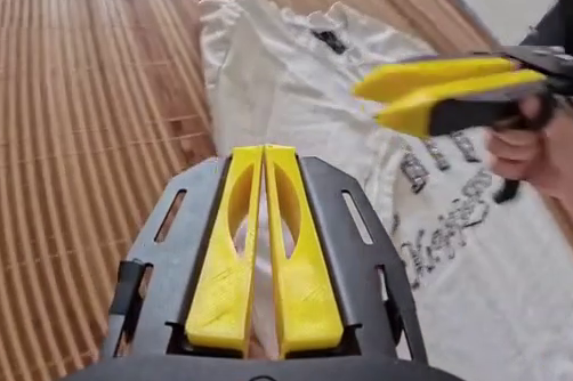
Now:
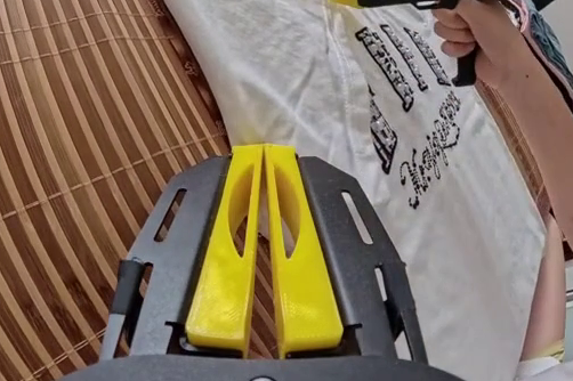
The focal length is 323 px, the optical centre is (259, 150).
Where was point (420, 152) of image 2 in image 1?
[429, 232]
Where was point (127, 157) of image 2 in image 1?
[132, 226]
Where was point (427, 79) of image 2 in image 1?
[451, 158]
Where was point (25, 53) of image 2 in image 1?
[69, 145]
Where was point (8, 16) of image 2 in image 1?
[59, 117]
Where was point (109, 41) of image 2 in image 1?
[131, 140]
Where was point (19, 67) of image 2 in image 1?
[64, 155]
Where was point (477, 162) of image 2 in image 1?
[510, 238]
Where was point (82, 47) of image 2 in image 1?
[111, 144]
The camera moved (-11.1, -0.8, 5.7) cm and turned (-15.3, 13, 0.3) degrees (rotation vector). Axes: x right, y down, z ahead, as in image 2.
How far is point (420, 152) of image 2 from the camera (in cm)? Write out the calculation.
Match in image 1: (429, 232)
Lens distortion: too large to triangulate
Depth by eye ≈ 53.5 cm
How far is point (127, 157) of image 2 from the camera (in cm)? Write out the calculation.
Match in image 1: (132, 226)
Lens distortion: too large to triangulate
Depth by eye ≈ 26.2 cm
